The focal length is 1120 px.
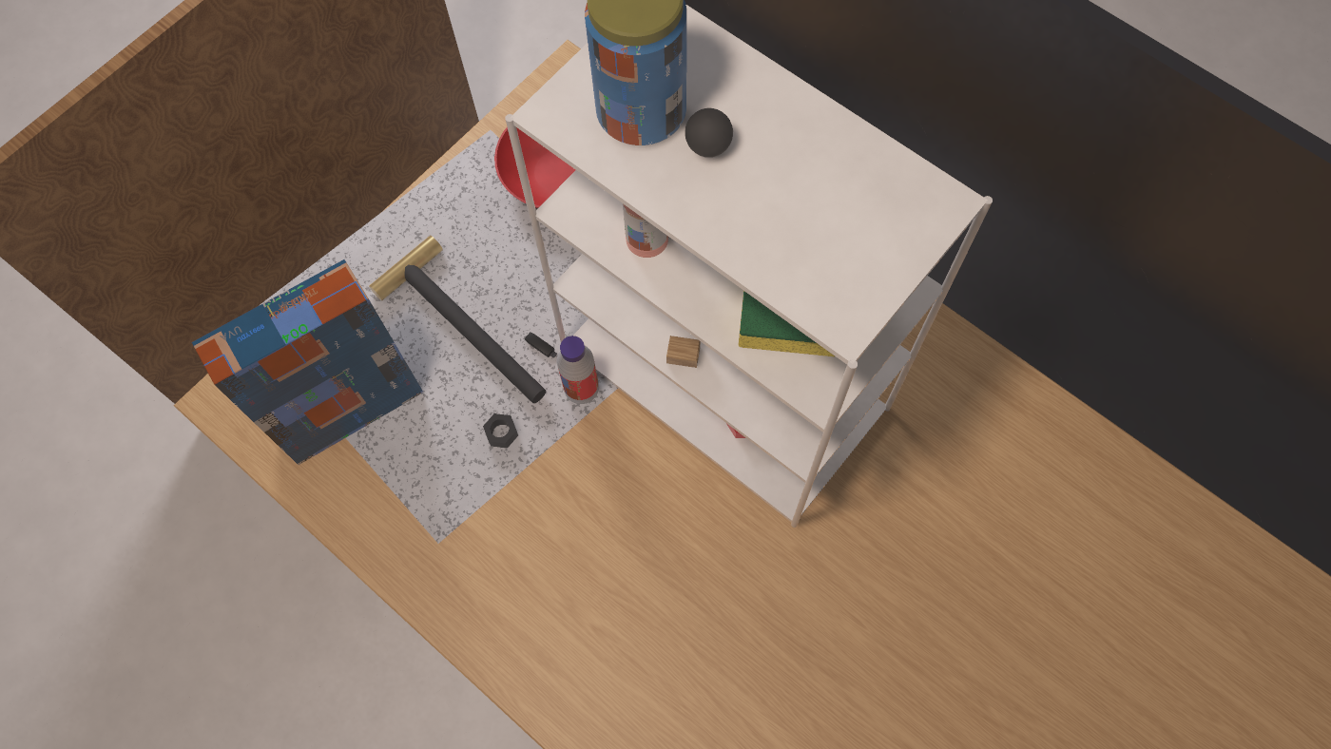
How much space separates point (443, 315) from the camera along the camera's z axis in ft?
4.970

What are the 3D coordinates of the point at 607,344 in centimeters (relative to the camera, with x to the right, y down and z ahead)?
(-7.7, -4.0, 150.5)

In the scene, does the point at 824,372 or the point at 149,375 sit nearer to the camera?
the point at 824,372

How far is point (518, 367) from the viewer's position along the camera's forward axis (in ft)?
4.847

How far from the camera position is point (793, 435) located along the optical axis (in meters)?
1.271

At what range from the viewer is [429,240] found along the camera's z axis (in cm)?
154.8

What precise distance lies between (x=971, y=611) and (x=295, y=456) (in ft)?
2.852

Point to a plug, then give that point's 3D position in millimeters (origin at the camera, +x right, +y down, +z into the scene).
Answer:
(540, 345), at (-168, -39, 1506)

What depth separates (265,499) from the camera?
7.030ft

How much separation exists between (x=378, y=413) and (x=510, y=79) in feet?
4.130

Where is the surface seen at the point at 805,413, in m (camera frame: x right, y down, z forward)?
(0.137, 0.039, 1.097)

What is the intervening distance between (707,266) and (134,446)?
1512 mm

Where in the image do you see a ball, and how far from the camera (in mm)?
(708, 132), 972 mm

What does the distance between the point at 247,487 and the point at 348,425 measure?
2.709 ft

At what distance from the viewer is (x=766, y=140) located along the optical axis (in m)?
1.015

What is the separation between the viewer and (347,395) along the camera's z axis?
1378 mm

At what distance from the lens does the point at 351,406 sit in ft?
4.613

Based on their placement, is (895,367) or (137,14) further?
(137,14)

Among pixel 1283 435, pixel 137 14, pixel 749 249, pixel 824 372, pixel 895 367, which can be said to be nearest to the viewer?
pixel 749 249
